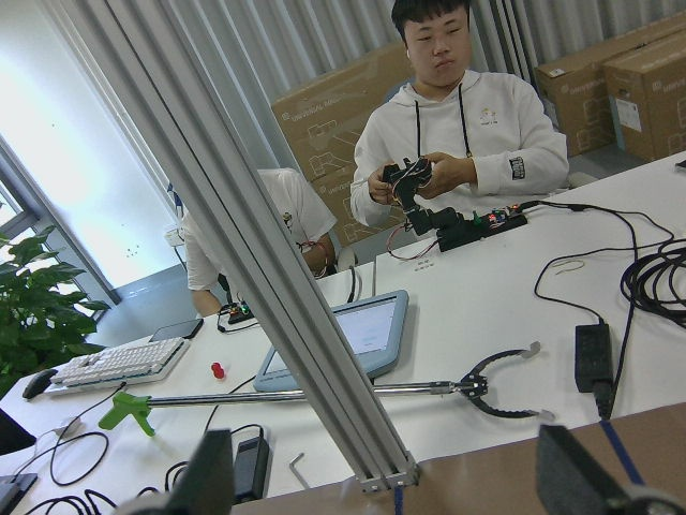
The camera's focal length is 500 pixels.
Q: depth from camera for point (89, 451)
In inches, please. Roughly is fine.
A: Approximately 41 in
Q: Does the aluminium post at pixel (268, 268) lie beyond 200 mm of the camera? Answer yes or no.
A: Yes
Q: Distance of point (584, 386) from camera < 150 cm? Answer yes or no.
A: Yes
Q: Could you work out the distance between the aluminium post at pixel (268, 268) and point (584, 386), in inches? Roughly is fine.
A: Approximately 18 in
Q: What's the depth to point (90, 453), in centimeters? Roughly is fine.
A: Approximately 103 cm
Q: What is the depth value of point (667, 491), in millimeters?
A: Approximately 450 mm
